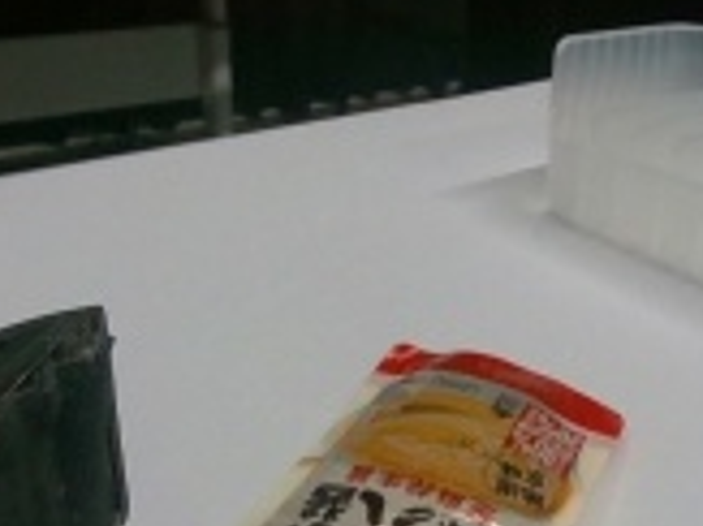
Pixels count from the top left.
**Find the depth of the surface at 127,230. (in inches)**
18.7 inches.

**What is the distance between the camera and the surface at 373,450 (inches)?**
11.4 inches.

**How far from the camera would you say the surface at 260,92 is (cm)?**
272.1 centimeters.

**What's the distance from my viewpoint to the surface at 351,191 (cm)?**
53.3 centimeters.

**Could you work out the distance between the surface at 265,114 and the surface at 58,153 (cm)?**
79.2 centimeters.

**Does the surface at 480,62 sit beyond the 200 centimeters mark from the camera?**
No.

